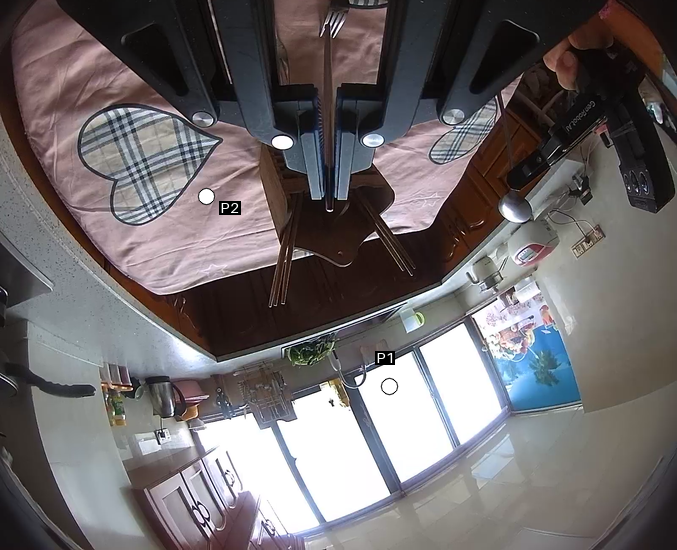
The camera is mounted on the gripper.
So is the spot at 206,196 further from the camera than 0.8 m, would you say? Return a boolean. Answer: false
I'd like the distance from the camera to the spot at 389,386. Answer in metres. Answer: 1.943
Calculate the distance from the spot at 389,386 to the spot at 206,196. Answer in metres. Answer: 2.059
